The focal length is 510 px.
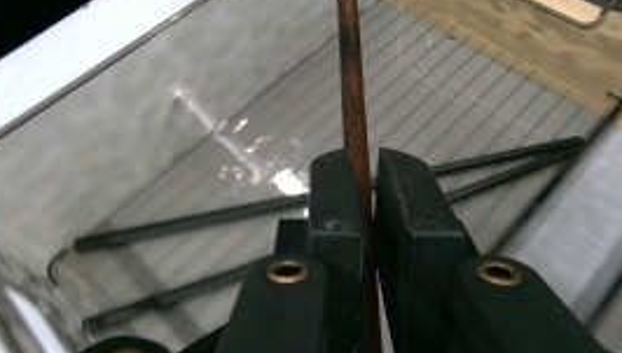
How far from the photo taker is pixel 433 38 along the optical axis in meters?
0.28

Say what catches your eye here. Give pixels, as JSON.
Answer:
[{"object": "brown chopstick", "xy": [349, 47]}]

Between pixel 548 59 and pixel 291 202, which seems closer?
pixel 291 202

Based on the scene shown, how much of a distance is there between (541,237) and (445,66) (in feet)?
0.34

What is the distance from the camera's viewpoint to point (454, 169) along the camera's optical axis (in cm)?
23.7

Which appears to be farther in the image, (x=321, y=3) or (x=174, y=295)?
(x=321, y=3)

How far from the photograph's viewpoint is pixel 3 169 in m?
0.19

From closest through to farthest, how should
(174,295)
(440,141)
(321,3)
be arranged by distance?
1. (174,295)
2. (440,141)
3. (321,3)

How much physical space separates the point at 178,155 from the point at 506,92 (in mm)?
171

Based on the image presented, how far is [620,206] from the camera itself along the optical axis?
0.729 feet

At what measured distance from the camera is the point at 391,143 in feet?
0.82

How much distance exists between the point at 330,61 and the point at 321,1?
3.4 centimetres

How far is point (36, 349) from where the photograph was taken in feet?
0.50

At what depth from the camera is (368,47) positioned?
28.5 centimetres

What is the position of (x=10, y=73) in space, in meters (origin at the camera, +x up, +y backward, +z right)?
(0.063, -0.309, -0.184)

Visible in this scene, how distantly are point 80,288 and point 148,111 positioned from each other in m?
0.09

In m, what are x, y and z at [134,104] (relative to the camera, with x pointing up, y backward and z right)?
(0.032, -0.219, -0.076)

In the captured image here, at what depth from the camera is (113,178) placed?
0.24 meters
